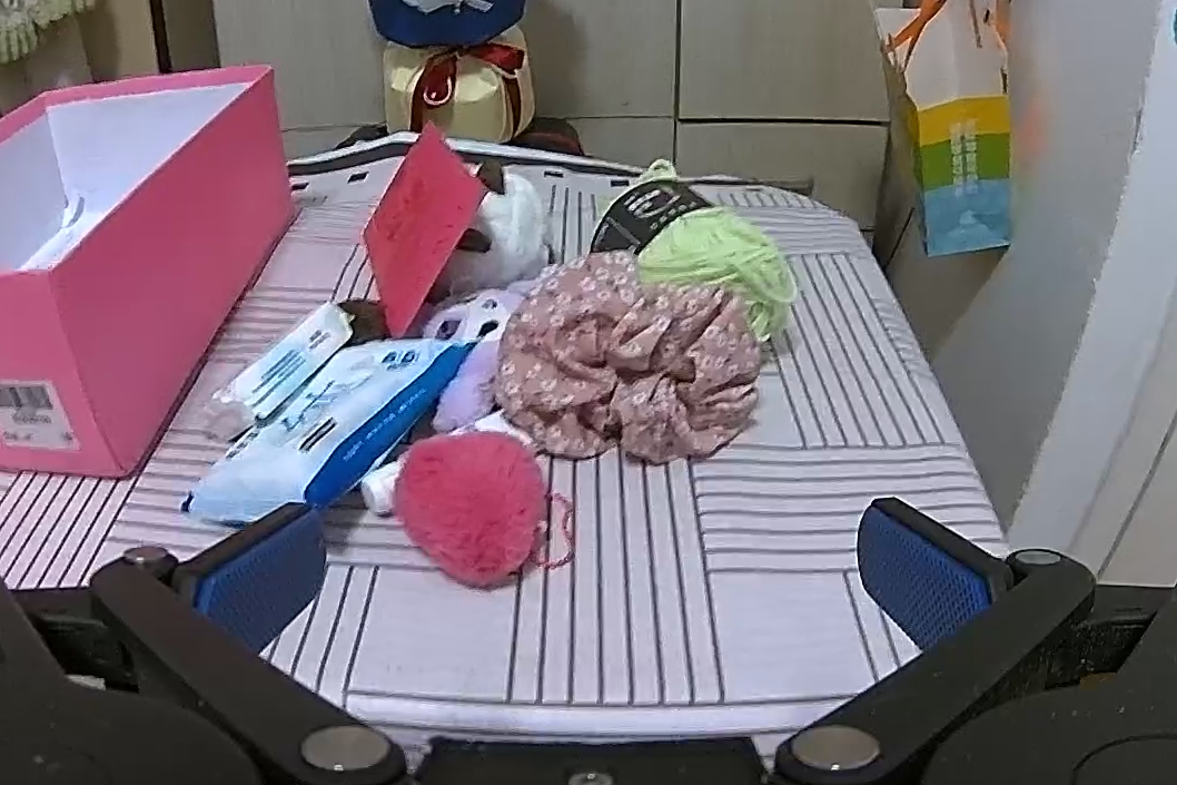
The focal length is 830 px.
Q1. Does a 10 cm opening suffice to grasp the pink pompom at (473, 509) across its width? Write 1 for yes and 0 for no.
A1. 1

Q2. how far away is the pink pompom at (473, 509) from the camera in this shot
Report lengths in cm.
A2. 28.6 cm

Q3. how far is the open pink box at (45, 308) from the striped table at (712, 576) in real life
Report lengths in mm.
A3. 278 mm

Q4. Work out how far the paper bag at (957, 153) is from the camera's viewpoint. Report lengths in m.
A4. 0.771 m

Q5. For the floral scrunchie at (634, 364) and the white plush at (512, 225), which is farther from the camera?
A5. the white plush

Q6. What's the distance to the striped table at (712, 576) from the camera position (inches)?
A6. 11.7 in

